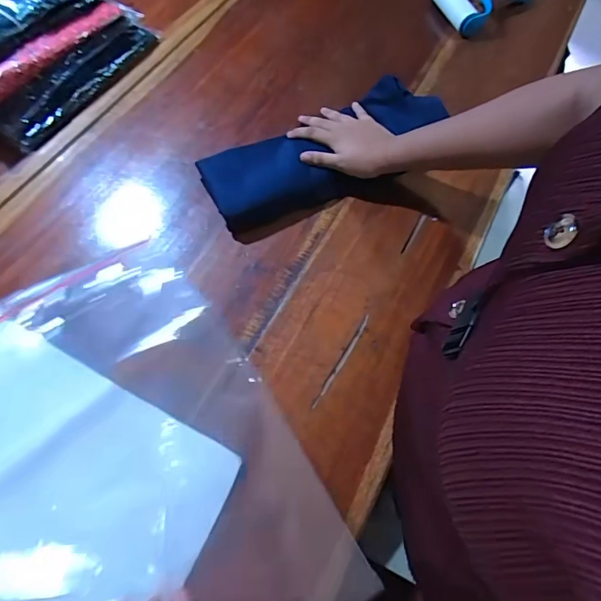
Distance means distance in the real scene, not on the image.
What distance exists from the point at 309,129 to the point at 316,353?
0.31 m

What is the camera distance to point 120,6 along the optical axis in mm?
654

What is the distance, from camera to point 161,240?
579 millimetres

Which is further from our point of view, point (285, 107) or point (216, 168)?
point (285, 107)

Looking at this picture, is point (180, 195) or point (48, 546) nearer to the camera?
point (48, 546)

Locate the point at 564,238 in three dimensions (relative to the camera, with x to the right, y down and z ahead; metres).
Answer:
(0.122, -0.029, 0.190)

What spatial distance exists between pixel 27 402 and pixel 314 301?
0.983 ft

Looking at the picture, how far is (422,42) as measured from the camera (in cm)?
75.6

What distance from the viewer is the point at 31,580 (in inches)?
16.32

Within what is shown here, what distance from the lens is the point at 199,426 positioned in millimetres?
491

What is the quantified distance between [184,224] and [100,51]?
0.33m

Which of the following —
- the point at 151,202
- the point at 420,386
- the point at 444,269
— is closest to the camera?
the point at 420,386

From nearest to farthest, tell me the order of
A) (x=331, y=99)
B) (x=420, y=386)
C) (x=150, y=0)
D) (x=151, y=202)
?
(x=420, y=386), (x=151, y=202), (x=331, y=99), (x=150, y=0)

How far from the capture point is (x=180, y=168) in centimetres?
62.8

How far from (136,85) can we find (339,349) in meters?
0.53

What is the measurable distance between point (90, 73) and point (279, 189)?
36.4 centimetres

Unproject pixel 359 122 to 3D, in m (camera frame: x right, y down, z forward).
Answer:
(0.085, -0.253, 0.593)

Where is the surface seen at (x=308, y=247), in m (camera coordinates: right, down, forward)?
(0.013, -0.071, 0.570)

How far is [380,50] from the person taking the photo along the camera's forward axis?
740mm

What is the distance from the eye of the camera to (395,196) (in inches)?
23.52

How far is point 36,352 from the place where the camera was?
45.7 cm

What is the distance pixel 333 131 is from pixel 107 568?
53.3 centimetres

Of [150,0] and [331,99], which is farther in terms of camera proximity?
[150,0]
